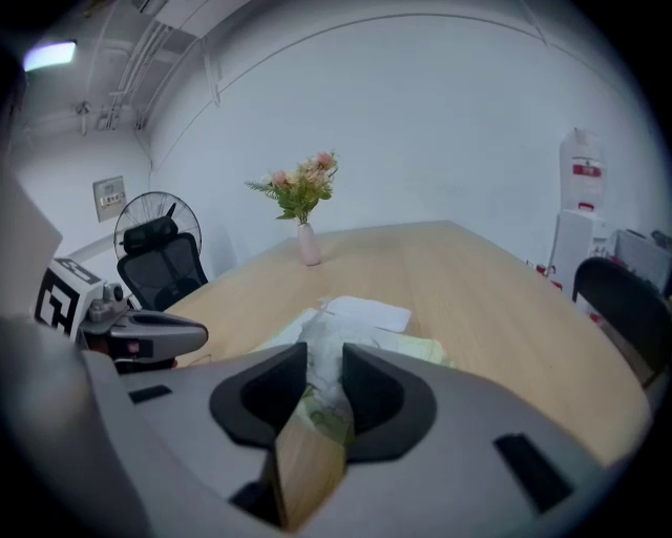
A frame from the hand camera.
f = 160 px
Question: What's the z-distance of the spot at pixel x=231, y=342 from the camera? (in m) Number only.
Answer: 0.225

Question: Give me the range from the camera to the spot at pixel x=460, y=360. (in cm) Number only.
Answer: 12.5

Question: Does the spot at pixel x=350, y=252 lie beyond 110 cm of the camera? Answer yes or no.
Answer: no

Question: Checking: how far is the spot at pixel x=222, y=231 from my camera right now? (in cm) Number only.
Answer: 129.0

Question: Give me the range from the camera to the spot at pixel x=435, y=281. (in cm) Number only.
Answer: 26.8

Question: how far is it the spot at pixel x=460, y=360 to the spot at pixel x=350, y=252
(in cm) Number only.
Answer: 42.4

